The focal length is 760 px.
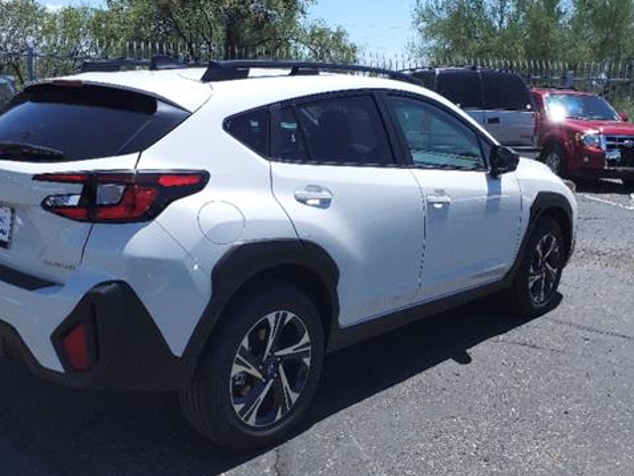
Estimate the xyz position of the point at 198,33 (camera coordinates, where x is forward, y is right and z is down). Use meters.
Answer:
(24.66, -3.89, -6.72)

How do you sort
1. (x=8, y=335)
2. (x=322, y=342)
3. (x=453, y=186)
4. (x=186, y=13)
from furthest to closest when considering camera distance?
(x=186, y=13) > (x=453, y=186) > (x=322, y=342) > (x=8, y=335)

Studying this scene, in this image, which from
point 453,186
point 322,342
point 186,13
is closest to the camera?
point 322,342

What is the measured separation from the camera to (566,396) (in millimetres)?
4275

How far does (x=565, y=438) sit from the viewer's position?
12.5 ft

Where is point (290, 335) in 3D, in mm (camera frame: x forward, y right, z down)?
(3597, -127, 462)

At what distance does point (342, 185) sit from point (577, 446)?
1697 mm

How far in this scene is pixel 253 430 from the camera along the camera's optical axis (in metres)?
3.46

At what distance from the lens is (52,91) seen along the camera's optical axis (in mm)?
3651

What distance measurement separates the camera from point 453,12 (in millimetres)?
26239

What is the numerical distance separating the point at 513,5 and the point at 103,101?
24.4 meters

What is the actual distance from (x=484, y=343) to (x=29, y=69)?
13.6 m

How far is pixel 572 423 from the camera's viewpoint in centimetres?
396

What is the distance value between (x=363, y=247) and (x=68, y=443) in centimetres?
169

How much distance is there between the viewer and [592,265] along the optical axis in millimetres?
7346

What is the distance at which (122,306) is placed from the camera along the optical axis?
2.93 meters

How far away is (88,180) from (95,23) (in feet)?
82.5

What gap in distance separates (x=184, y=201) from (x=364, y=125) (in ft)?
4.56

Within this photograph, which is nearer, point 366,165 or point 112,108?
point 112,108

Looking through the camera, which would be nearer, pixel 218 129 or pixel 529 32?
pixel 218 129

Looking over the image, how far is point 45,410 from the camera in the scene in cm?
384

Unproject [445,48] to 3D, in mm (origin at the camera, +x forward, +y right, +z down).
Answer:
(26717, 4554, -6697)

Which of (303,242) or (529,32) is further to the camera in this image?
(529,32)
